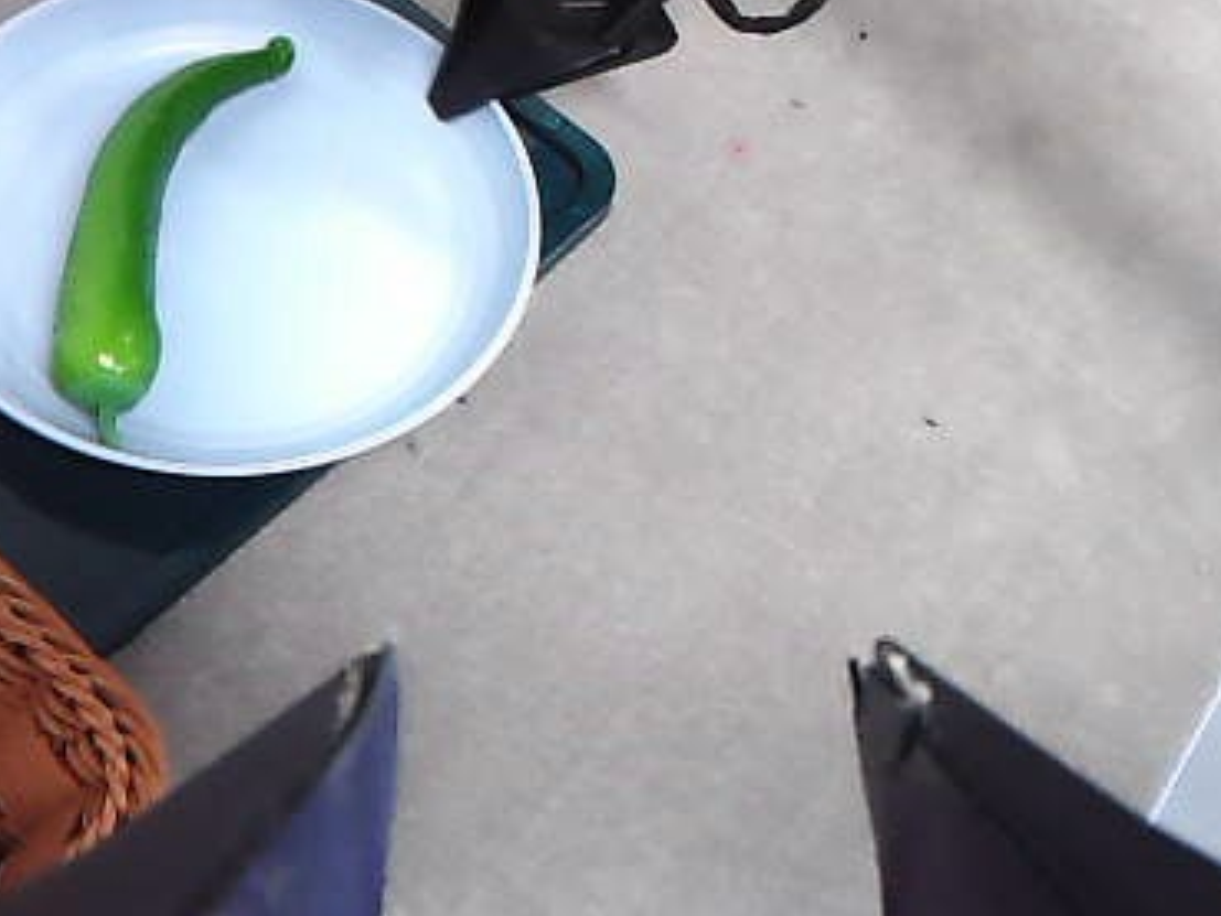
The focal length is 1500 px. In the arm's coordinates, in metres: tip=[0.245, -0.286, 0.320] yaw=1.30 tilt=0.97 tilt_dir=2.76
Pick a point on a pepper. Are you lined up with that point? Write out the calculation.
Pepper: at (137, 226)
Spot straight below the gripper: below the picture
Gap right in the picture ≈ -0.120 m
Gap up in the picture ≈ 0.265 m
Picture right, in the arm's axes = (cos(yaw), sin(yaw)) = (cos(1.30), sin(1.30)) = (0.267, 0.964)
Picture up, in the arm's axes = (-sin(yaw), cos(yaw)) = (-0.964, 0.267)
Move = gap right × picture right + gap up × picture up = -0.120 × (0.267, 0.964) + 0.265 × (-0.964, 0.267) = (-0.288, -0.045) m
Goal = tip + move = (0.245, -0.286) + (-0.288, -0.045) = (-0.043, -0.331) m
Distance to move = √((-0.288)² + (-0.045)²) = 0.291 m
Lined up (within 0.02 m)? 0.291 ≥ 0.02, so no
